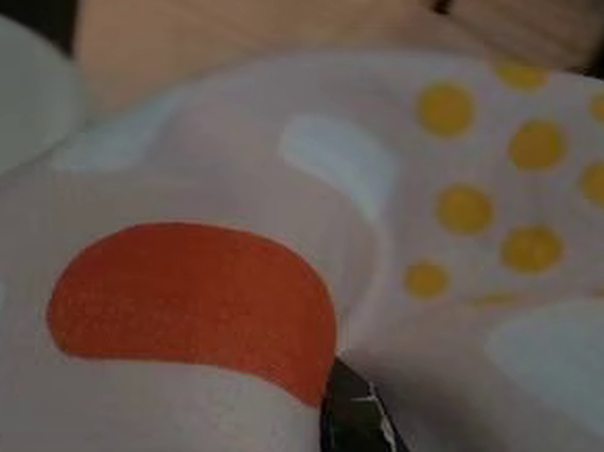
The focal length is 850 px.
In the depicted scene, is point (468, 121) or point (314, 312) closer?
point (314, 312)

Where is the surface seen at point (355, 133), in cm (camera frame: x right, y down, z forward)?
(0.8, -1.4, 13.1)

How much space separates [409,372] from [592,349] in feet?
0.068

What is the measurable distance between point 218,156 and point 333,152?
22 millimetres

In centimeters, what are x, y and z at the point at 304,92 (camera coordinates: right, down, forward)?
(0.0, -2.0, 13.2)

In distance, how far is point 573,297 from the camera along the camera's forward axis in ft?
0.367

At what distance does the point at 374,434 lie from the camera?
0.074 metres

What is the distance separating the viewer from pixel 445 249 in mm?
128

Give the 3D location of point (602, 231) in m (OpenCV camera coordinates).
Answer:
(0.044, 0.001, 0.129)

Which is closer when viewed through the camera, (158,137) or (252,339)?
(252,339)

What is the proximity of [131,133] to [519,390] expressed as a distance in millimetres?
60

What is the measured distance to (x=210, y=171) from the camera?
106 millimetres

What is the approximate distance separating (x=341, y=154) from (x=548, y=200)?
33 mm

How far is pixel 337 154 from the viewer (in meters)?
0.127

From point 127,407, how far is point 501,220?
7.7 cm

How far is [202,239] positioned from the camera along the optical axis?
90mm

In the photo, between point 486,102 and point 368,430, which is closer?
point 368,430

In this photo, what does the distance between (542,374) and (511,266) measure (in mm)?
36

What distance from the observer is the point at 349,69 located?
0.137 metres

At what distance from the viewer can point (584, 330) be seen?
10.1cm

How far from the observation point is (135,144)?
11.3cm
